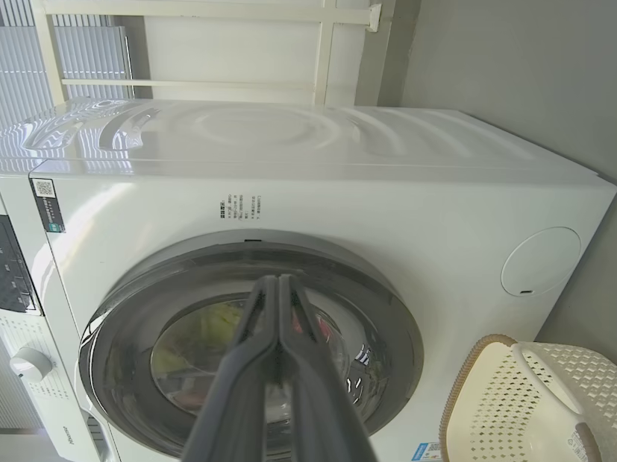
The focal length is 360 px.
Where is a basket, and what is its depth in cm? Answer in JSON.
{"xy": [527, 431], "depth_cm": 50.0}
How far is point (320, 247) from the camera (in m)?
0.387
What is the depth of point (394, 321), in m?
0.417
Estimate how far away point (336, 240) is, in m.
0.410
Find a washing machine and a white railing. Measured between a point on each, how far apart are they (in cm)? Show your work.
Washing machine: pixel (129, 204), depth ≈ 38.7 cm
White railing: pixel (324, 14), depth ≈ 95.8 cm
Difference in the image plane ≈ 62.6 cm
Depth difference = 95.8 - 38.7 = 57.1 cm
Distance = √(difference in the image plane² + depth difference²) = √(62.6² + 57.1²) = 84.7 cm
